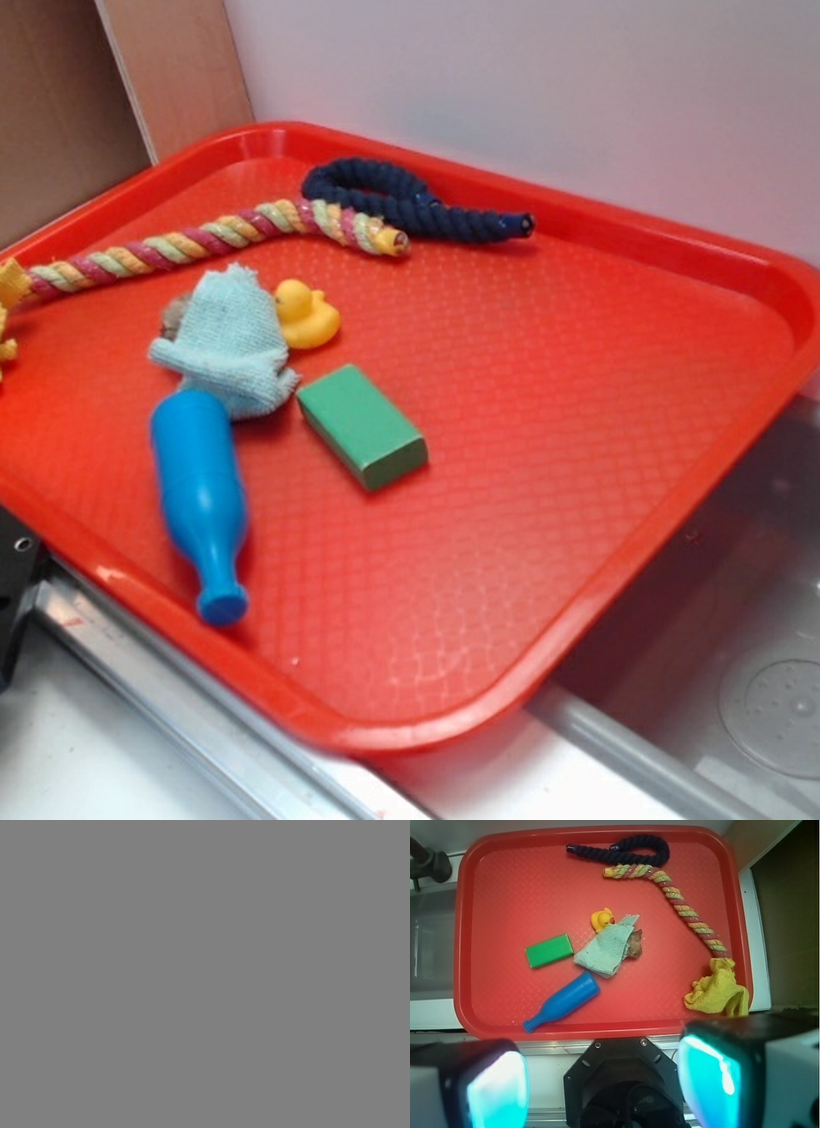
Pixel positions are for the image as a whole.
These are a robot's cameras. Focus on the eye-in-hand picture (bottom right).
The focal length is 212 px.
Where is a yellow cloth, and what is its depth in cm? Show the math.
Location: (717, 989)
Endpoints: (692, 983), (747, 989)
Size in the image = sqrt((747 - 692)**2 + (989 - 983)**2) = 55 px
True size ~ 6.4 cm
Depth = focal length * true size / size in the image = 212 * 6.4 / 55 = 24.7 cm
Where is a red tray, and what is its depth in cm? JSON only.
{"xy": [494, 878], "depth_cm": 30.4}
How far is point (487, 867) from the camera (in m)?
0.31
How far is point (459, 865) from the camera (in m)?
0.30
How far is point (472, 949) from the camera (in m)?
0.30
